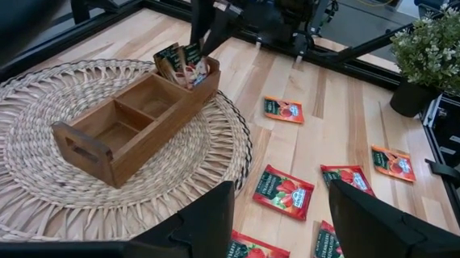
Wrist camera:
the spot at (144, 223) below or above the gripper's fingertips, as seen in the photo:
Below
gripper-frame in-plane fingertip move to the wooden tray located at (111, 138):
Left by 208 millimeters; down by 51 millimeters
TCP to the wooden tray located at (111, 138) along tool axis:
233 millimeters
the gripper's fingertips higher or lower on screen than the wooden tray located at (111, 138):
Lower
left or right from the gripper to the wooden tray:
Left
